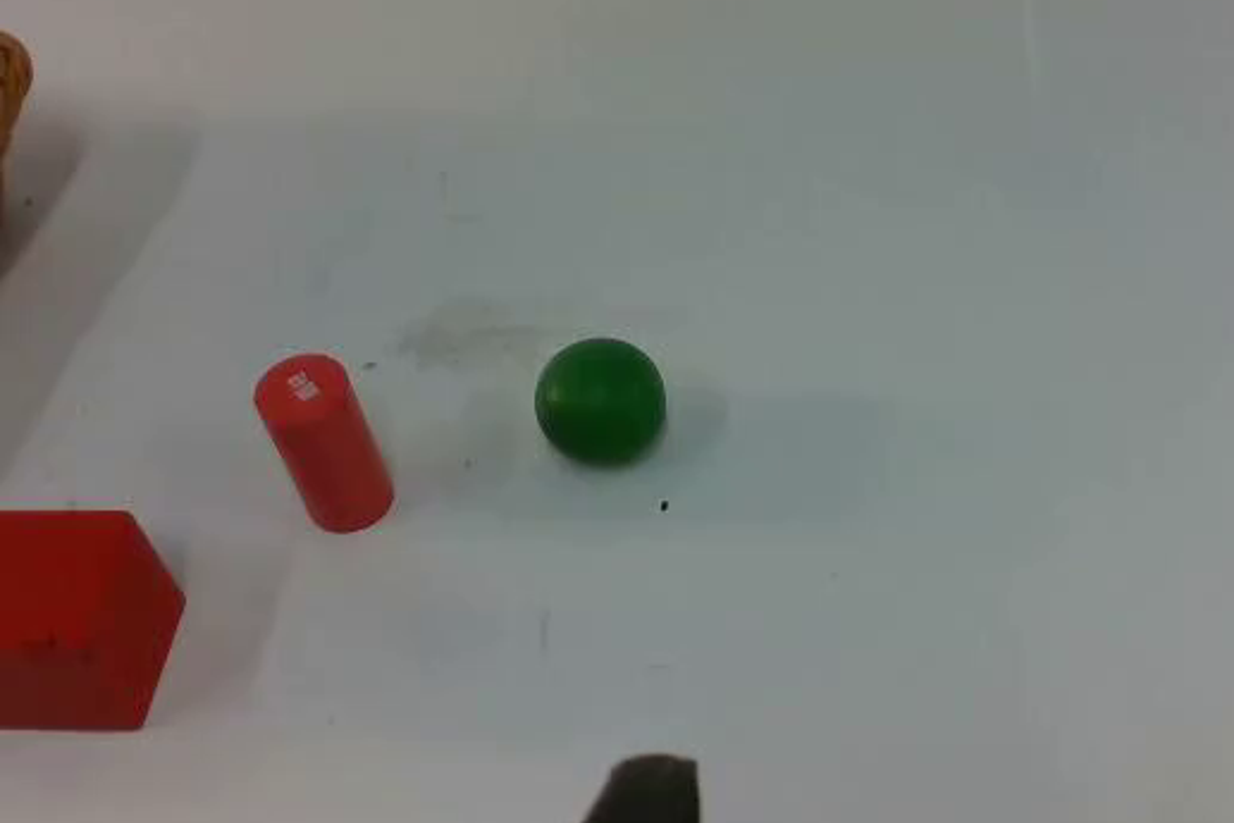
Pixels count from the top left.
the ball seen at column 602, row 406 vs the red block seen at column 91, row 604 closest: red block
